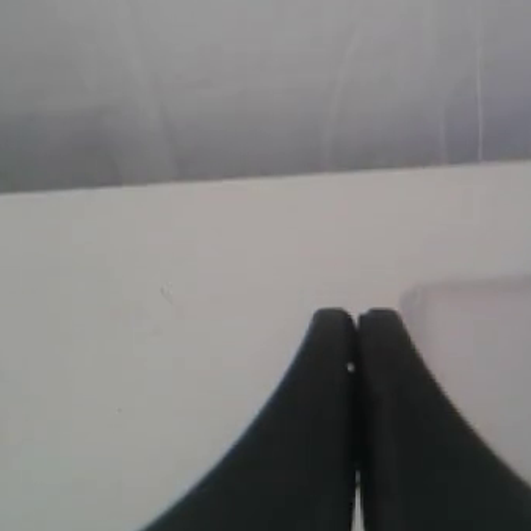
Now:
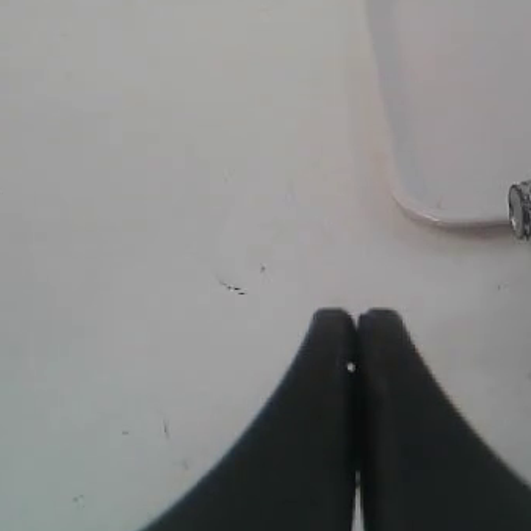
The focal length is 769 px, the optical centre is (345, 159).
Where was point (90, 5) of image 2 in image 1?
[135, 306]
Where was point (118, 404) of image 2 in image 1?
out of view
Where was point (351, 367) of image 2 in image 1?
on the gripper
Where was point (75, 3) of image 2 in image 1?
[122, 304]
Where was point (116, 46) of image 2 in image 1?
[160, 366]
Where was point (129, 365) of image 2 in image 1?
out of view
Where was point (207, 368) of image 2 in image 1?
out of view
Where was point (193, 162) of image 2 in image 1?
out of view
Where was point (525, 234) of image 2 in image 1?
out of view
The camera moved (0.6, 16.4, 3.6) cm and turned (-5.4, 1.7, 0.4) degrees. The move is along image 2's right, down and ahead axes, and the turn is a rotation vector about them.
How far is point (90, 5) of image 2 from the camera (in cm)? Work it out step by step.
In image 1: (135, 306)
Lens distortion: small
Corrected for the turn = (135, 306) rotated by (5.4, -1.7, -0.4) degrees = (114, 234)
Shift in y = 234 - 5 = 229 px
Pixels from centre = 234 - 159 = 75 px
Depth = (focal length * move down - pixels from centre * move ahead) / shift = (769 * 16.4 - 75 * 3.6) / 229 = (12611.6 - 270) / 229 = 12341.6 / 229 = 53.9 cm
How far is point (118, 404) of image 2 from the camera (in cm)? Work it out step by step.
In image 1: out of view, so can't triangulate
Estimated depth: about 28.6 cm
